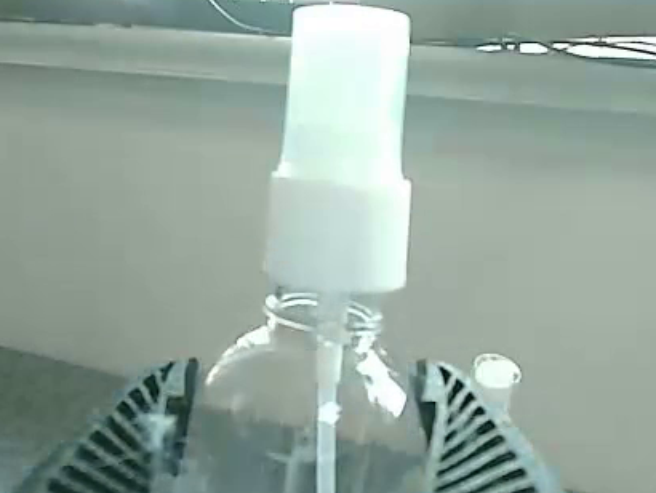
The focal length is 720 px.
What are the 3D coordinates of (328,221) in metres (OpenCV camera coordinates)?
(0.000, -0.004, 0.103)

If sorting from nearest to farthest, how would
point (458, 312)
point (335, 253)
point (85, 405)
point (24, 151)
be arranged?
1. point (335, 253)
2. point (458, 312)
3. point (85, 405)
4. point (24, 151)

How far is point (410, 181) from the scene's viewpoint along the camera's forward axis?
0.472m

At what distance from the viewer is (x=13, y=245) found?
60.0cm

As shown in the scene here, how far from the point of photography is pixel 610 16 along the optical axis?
36.5 centimetres

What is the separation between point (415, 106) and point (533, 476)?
1.283 feet

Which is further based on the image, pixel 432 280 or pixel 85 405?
pixel 85 405

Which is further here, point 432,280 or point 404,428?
point 432,280

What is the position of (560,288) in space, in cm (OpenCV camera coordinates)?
(14.5, 2.6, 45.0)

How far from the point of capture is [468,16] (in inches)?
15.89

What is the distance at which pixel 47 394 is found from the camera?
537mm

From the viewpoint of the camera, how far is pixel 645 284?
433mm

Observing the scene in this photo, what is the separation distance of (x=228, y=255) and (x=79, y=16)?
197 mm

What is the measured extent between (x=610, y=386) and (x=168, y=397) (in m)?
0.400

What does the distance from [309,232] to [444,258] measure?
378mm

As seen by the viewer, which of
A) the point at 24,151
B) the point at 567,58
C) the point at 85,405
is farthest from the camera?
the point at 24,151

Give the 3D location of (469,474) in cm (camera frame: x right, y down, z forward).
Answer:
(1.9, 3.0, 9.6)

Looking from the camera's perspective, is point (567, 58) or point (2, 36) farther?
point (2, 36)

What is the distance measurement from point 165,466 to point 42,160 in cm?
52.4

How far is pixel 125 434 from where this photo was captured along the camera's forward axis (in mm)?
99

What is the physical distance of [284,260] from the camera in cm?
10.7

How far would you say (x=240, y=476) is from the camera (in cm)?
10.7

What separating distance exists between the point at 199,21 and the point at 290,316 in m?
0.409
